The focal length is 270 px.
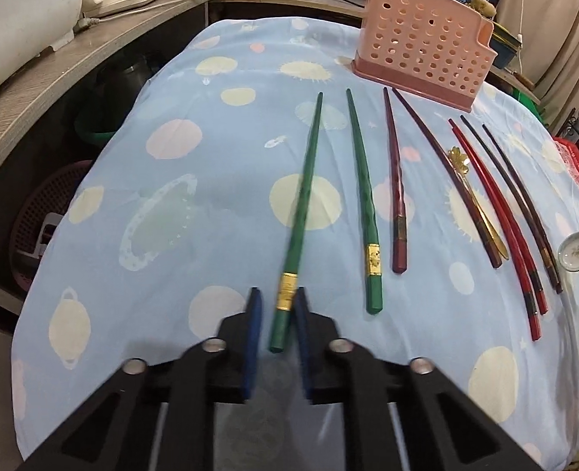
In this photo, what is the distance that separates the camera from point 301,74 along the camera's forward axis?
265 mm

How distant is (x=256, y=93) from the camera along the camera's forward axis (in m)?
0.232

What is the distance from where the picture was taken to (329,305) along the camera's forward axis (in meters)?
0.132

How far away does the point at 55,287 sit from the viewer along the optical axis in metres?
0.112

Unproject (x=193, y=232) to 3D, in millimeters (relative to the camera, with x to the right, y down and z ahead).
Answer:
(-55, -1, 144)

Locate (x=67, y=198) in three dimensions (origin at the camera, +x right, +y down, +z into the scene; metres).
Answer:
(-0.472, -0.075, 0.412)

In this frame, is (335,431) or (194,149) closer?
(335,431)

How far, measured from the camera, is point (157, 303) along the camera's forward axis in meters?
0.119

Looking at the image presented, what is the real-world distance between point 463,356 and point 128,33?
0.451 meters

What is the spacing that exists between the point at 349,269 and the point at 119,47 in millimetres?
344

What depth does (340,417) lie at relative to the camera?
0.333ft

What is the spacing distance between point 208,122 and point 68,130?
1.750ft

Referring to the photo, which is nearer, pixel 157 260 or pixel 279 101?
pixel 157 260

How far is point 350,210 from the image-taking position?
0.554 feet

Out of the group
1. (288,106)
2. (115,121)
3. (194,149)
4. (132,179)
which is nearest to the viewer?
(132,179)

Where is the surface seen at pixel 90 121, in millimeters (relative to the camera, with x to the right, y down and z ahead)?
(-436, -249, 420)

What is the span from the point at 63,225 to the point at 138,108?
0.146 metres

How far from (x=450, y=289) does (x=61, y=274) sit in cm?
24.5

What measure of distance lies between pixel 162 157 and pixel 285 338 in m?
0.150

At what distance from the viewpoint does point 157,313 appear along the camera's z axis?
0.381 ft

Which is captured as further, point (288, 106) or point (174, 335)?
point (288, 106)

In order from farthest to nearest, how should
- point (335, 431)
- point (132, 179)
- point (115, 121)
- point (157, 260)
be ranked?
1. point (115, 121)
2. point (132, 179)
3. point (157, 260)
4. point (335, 431)

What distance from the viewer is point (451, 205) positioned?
18.4 cm
